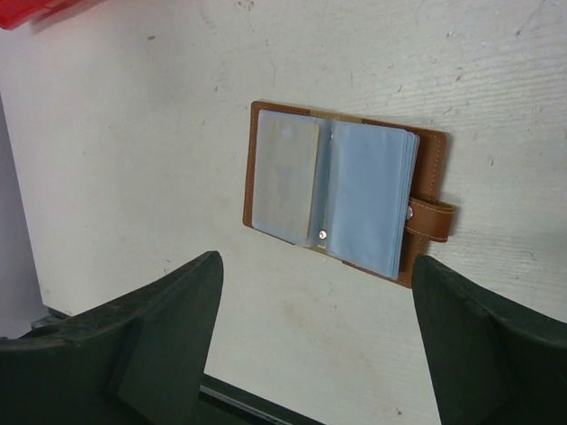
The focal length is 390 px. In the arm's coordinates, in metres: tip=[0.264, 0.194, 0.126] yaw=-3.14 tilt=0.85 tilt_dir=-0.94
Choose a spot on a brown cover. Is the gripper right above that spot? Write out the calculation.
Brown cover: pixel (428, 226)
Where the gripper would land: (417, 210)
Error right in the picture ≈ 0.007 m
Error up in the picture ≈ -0.009 m
Picture right, in the arm's axes = (cos(yaw), sin(yaw)) = (cos(-3.14), sin(-3.14)) = (-1.000, -0.002)
Picture up, in the arm's axes = (-sin(yaw), cos(yaw)) = (0.002, -1.000)
Move = error right × picture right + error up × picture up = 0.007 × (-1.000, -0.002) + (-0.009) × (0.002, -1.000) = (-0.007, 0.009) m
Goal = tip + move = (0.264, 0.194) + (-0.007, 0.009) = (0.257, 0.203) m
Distance to move = √((-0.007)² + 0.009²) = 0.011 m
Lined up (within 0.02 m)? 0.011 < 0.02, so yes
